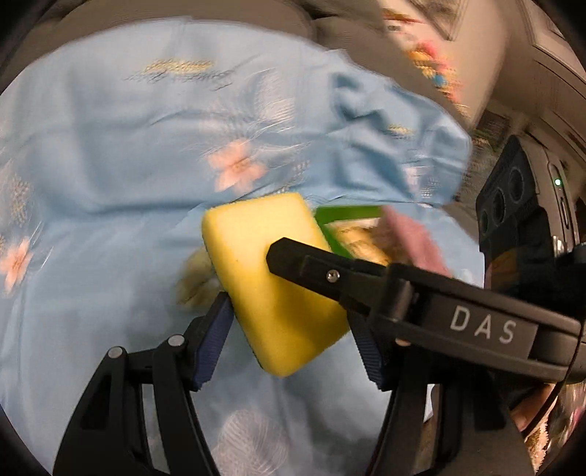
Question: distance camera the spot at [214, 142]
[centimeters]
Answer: 32.1 centimeters

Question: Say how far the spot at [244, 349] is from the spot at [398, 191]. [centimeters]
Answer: 61.4 centimeters

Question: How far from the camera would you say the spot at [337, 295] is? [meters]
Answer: 0.075 meters

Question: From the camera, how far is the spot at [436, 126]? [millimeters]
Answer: 518 millimeters

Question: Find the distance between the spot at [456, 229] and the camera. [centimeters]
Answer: 64.9 centimeters

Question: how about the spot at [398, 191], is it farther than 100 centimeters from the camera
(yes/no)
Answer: no

